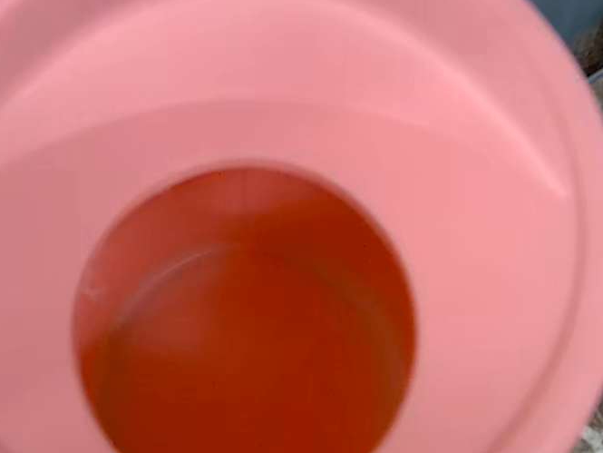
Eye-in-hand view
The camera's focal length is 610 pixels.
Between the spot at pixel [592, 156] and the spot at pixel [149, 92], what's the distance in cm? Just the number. 5.0
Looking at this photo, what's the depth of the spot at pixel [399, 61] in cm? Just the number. 7.5
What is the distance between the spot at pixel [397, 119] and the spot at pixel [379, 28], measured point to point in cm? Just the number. 1.0
